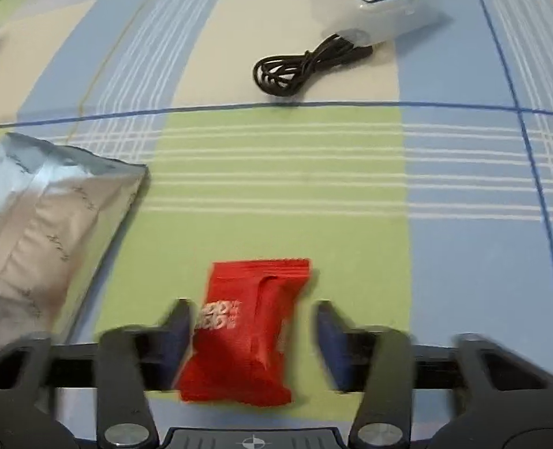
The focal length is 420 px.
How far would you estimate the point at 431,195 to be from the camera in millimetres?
208

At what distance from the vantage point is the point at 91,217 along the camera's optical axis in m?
0.202

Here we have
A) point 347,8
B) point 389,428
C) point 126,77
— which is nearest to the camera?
point 389,428

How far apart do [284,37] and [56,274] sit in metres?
0.218

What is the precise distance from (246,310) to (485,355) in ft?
0.256

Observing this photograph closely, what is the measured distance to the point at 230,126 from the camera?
9.92 inches

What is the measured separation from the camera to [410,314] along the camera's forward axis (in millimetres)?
180

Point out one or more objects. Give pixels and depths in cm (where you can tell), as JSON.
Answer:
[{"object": "coiled black cable", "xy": [306, 67]}, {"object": "silver bag", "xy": [34, 228]}, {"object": "red snack packet", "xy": [248, 326], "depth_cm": 13.4}]

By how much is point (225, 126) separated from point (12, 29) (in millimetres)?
336

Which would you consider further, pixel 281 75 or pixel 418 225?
pixel 281 75

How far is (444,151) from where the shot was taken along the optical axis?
0.220 meters

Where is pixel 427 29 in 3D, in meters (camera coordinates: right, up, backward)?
(0.109, 0.137, -0.272)

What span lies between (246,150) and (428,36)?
15.4cm

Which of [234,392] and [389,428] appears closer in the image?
[389,428]

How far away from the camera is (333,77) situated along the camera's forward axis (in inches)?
10.20

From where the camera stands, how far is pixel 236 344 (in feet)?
0.429

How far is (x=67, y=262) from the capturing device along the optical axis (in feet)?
0.624

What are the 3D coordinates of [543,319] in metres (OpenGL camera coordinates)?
(0.122, -0.044, -0.166)
